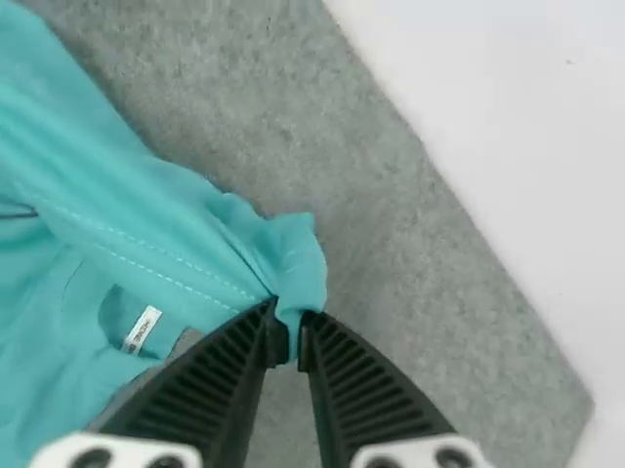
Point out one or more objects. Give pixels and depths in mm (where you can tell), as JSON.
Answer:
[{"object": "teal shirt", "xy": [118, 224]}, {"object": "white wall", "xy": [527, 146], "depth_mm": 337}]

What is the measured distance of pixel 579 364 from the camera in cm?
47.0

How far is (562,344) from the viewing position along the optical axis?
465mm

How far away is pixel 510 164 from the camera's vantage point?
35.4cm

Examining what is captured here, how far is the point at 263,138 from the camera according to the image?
287mm

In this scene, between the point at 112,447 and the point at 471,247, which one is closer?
the point at 112,447

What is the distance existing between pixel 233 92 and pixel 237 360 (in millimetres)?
212

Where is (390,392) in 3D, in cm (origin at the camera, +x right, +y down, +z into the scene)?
(1.4, 3.3, 9.2)

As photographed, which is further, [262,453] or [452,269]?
[452,269]

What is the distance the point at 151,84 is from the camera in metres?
0.249

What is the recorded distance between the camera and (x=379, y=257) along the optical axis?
340 millimetres

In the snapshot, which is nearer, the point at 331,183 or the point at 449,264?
the point at 331,183

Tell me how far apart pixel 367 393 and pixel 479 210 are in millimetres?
333

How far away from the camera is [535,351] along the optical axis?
1.471 ft

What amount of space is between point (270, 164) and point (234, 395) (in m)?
0.213

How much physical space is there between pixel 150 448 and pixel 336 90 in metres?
0.282

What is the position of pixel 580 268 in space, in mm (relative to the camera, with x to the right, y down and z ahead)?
(223, 30, 383)

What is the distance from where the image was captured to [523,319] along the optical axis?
1.436ft
